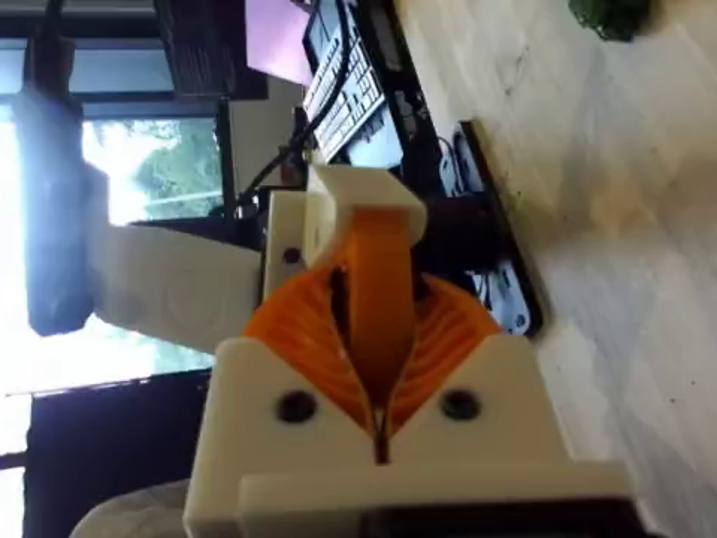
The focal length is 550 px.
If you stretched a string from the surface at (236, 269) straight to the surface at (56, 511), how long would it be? 174.7cm
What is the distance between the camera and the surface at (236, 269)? 27.7cm
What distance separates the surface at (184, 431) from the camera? 184.7cm
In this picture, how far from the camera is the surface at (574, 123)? 33.9cm
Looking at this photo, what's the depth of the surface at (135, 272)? 28.5cm
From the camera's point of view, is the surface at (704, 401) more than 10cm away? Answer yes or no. Yes
